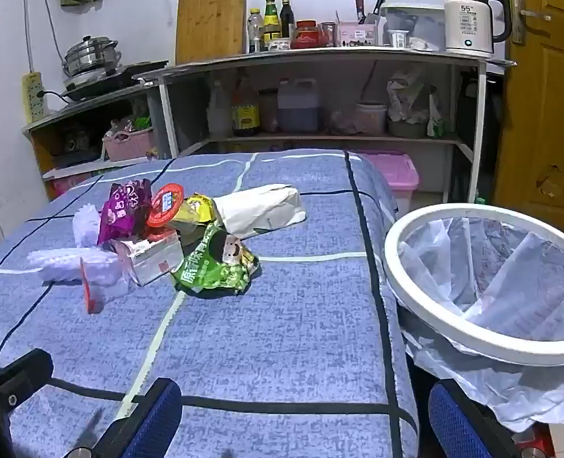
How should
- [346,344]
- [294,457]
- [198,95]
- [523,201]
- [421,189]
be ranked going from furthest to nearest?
[421,189], [198,95], [523,201], [346,344], [294,457]

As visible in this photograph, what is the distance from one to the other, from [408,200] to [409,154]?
495 millimetres

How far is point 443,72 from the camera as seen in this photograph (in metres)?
1.210

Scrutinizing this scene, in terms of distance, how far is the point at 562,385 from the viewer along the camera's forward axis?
0.659 ft

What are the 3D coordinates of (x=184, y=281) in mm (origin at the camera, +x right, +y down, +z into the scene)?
(-80, 41, 276)

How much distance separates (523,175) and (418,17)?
2.182 ft

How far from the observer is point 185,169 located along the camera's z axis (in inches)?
24.09

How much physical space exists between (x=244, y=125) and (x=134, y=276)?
3.874 feet

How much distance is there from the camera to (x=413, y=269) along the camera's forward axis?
359 millimetres

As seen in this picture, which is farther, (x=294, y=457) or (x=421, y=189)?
(x=421, y=189)

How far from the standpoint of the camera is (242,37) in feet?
4.328

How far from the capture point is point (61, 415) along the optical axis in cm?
17.3

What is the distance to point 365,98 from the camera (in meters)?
1.379

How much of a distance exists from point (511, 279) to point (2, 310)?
606 mm

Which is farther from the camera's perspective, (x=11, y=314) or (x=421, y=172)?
(x=421, y=172)

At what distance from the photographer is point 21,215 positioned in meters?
1.250

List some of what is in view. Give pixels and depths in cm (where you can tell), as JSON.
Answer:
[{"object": "pink lidded box", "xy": [397, 173], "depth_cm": 106.6}, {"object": "green snack bag", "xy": [217, 265], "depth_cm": 28.5}, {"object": "clear liner", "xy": [499, 285]}, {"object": "white paper bag", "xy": [260, 208], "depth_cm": 34.8}, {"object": "purple wrapper", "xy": [123, 211], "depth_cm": 31.6}]

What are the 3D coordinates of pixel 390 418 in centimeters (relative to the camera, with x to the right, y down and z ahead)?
(5.9, 10.1, 16.4)
